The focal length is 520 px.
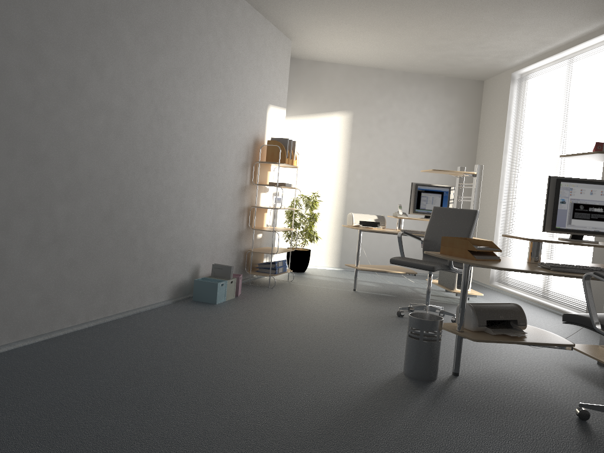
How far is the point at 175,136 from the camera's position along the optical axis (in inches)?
175

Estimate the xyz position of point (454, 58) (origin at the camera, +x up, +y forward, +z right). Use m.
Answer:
(2.19, 6.80, 1.98)

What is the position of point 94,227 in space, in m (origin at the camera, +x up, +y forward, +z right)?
(-0.01, 3.64, -1.45)

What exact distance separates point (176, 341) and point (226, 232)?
2140 mm

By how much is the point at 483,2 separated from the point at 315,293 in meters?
3.32

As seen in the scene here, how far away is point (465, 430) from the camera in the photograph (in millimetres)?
2462

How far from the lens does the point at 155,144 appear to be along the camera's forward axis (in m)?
4.20

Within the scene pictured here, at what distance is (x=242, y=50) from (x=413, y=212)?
105 inches

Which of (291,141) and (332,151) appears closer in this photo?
(291,141)

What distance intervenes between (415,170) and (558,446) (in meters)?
5.76

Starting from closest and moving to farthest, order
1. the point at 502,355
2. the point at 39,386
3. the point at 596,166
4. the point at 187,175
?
1. the point at 39,386
2. the point at 502,355
3. the point at 187,175
4. the point at 596,166

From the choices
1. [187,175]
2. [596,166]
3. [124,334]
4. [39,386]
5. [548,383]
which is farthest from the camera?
[596,166]

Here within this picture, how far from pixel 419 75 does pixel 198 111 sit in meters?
4.17

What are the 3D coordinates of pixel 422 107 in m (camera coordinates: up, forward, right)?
(1.77, 7.76, 1.79)

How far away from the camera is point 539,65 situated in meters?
6.60

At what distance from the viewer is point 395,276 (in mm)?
7558

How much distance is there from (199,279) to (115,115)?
172 centimetres

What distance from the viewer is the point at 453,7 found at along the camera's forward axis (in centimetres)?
510

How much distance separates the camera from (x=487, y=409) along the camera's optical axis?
2.75m

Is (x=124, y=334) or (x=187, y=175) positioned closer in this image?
(x=124, y=334)

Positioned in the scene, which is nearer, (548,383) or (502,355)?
(548,383)

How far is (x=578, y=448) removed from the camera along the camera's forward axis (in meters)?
2.37

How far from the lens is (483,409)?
2.75 metres
